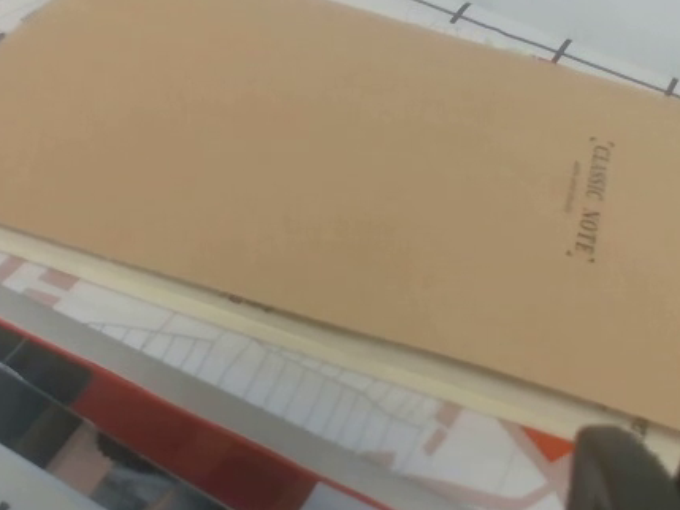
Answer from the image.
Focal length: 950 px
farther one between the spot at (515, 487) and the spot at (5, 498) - the spot at (5, 498)
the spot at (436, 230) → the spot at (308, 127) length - 4.7 centimeters
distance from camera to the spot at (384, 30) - 29.2 centimeters
